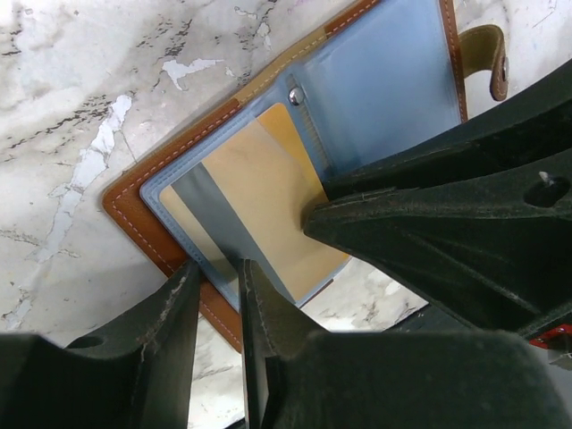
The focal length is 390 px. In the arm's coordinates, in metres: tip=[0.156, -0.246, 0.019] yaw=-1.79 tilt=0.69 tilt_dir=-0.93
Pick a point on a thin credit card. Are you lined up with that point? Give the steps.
Thin credit card: pixel (239, 200)
Spot straight below the gripper: (214, 261)
Offset right in the image ≈ 0.011 m
Offset up in the image ≈ 0.024 m
Image right, in the arm's axes = (cos(yaw), sin(yaw)) = (cos(-1.79), sin(-1.79)) = (-0.217, -0.976)
Image up, in the arm's axes = (-sin(yaw), cos(yaw)) = (0.976, -0.217)
Move = offset right × image right + offset up × image up = 0.011 × (-0.217, -0.976) + 0.024 × (0.976, -0.217) = (0.021, -0.016) m
New position = tip + move = (0.156, -0.246) + (0.021, -0.016) = (0.177, -0.262) m
Length of the move = √(0.021² + (-0.016)²) = 0.026 m
Lined up (within 0.02 m)? 0.026 ≥ 0.02, so no
